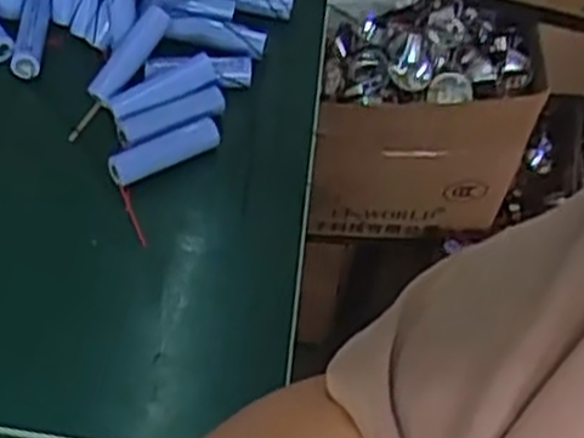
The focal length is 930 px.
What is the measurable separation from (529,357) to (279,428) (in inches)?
3.64

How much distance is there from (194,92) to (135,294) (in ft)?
0.44

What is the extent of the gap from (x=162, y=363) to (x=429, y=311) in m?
0.15

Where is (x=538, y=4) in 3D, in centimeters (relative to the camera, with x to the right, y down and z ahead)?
(24.6, -21.7, 101.4)

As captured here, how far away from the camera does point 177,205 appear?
0.51m

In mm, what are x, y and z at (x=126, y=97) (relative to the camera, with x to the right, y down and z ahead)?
(-96, -71, 539)

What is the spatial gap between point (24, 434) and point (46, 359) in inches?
1.57

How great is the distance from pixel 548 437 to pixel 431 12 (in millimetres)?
778

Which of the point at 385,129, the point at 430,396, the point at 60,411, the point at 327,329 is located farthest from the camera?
the point at 327,329

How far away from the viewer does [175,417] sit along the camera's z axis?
0.44 metres

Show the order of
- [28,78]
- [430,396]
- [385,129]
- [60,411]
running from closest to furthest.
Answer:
[430,396] < [60,411] < [28,78] < [385,129]

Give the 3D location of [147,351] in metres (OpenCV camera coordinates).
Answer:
(-0.072, 0.066, 0.457)

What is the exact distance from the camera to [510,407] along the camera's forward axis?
0.29 metres

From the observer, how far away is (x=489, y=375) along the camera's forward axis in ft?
0.99

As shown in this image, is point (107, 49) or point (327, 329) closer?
point (107, 49)

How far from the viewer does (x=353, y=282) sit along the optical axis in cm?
119.7

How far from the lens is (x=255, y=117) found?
0.55 m

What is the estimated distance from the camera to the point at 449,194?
1071 millimetres

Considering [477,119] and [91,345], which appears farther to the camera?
[477,119]

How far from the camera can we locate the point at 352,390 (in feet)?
1.16

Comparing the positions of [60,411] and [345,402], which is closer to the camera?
[345,402]

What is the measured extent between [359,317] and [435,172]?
0.945 ft

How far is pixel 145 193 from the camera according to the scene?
0.52 m
